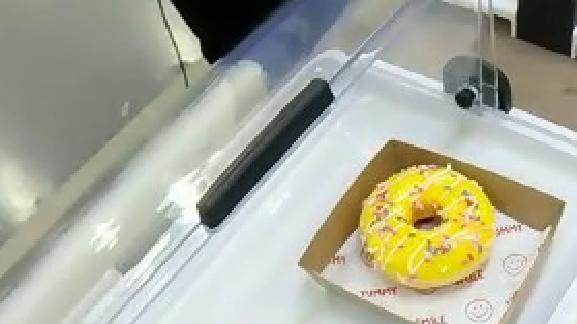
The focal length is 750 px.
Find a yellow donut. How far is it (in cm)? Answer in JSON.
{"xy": [427, 219], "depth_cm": 51.7}
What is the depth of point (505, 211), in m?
0.52
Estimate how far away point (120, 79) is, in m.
2.14
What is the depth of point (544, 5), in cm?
59.1
